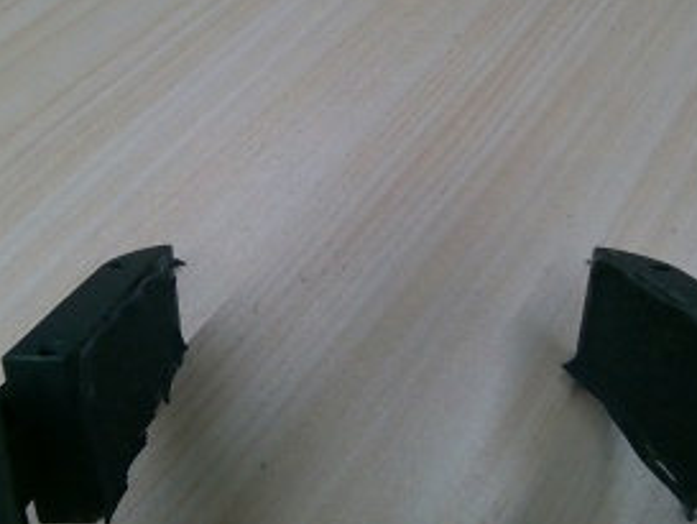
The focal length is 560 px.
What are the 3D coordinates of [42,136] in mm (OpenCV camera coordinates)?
(-73, -30, 128)

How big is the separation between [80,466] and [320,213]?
70mm

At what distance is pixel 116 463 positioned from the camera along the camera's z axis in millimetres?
70

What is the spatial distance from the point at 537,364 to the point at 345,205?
5.0 centimetres

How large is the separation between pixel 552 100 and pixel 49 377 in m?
0.12

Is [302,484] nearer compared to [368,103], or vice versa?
[302,484]

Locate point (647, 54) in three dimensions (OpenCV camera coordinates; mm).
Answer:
(78, -54, 145)

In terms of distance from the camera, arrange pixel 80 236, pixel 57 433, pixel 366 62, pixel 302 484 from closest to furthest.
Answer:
pixel 57 433
pixel 302 484
pixel 80 236
pixel 366 62

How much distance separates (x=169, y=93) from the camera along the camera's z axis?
0.14 meters

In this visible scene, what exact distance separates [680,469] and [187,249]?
0.304ft

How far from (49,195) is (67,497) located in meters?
0.08

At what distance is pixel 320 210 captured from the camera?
120 millimetres

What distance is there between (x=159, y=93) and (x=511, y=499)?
0.12m

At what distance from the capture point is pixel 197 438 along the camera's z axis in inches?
3.85

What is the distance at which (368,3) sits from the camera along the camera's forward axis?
153 mm

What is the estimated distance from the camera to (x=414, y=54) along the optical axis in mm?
143

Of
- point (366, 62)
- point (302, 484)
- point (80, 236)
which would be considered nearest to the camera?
point (302, 484)

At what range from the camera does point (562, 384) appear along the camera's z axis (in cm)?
10.4

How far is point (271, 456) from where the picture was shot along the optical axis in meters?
0.10

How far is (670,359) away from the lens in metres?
0.07

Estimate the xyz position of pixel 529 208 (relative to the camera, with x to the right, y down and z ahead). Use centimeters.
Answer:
(3.9, -1.2, 12.2)

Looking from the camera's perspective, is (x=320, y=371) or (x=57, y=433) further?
(x=320, y=371)

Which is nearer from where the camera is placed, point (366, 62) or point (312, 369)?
point (312, 369)
